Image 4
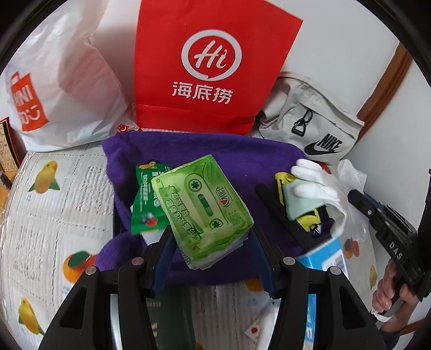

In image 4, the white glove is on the right.
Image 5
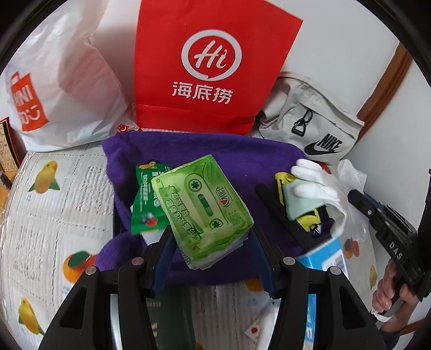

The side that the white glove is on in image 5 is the right.
